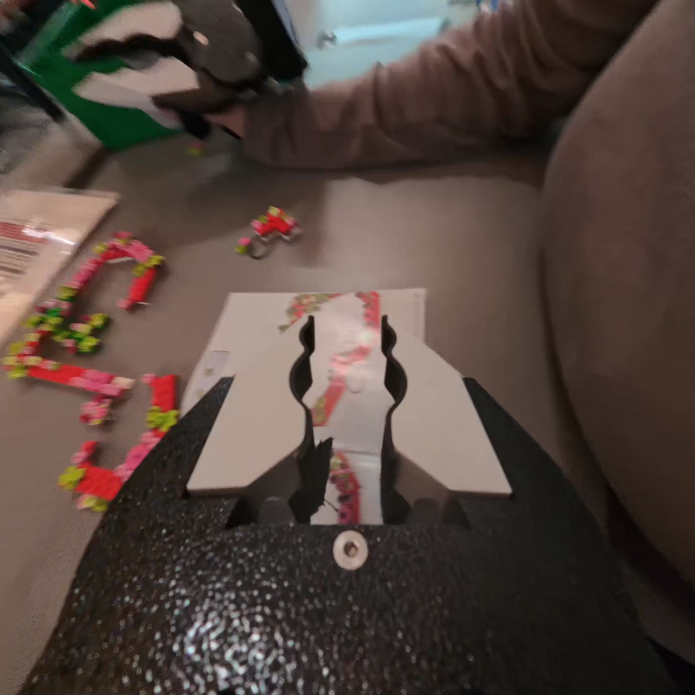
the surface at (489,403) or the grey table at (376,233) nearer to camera the surface at (489,403)
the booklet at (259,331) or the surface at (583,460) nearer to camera the surface at (583,460)
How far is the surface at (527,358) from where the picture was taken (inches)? 7.6 in
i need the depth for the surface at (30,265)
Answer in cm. 33.1 cm
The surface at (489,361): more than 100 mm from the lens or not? yes
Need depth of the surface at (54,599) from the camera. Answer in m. 0.182 m
